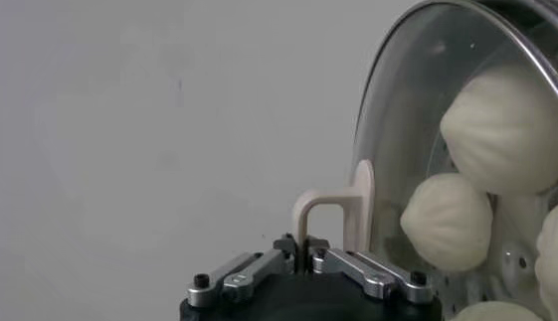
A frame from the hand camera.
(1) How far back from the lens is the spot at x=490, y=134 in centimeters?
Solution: Approx. 18.0cm
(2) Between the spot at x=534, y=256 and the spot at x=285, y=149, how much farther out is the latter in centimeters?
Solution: Approx. 31.0cm
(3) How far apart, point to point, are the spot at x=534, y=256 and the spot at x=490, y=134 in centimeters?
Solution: Approx. 8.2cm
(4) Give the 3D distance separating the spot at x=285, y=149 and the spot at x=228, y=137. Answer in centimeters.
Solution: Approx. 9.0cm
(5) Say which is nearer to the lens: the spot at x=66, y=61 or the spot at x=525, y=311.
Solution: The spot at x=525, y=311
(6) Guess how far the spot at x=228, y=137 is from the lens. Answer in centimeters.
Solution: Approx. 50.4cm
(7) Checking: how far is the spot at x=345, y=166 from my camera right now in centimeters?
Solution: Approx. 50.4cm
